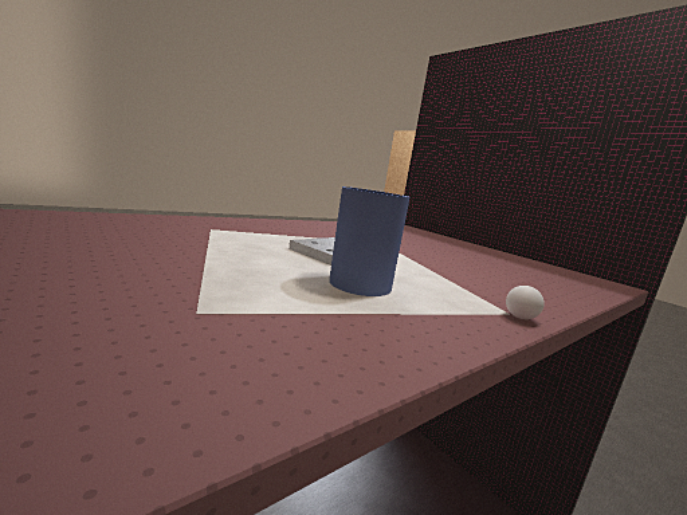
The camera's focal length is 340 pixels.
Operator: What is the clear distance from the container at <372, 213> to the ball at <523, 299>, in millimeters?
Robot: 134 mm
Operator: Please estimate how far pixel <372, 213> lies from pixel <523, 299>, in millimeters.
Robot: 197 mm
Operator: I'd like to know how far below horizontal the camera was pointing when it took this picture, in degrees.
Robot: 14 deg
